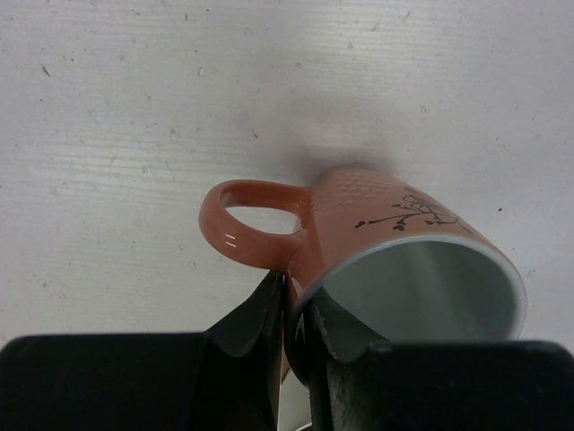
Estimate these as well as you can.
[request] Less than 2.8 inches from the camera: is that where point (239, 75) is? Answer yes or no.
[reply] no
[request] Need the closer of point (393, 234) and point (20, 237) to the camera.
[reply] point (393, 234)
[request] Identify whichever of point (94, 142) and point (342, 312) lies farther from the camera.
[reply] point (94, 142)
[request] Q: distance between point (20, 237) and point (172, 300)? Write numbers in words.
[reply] four inches
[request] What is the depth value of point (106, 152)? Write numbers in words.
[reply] eight inches
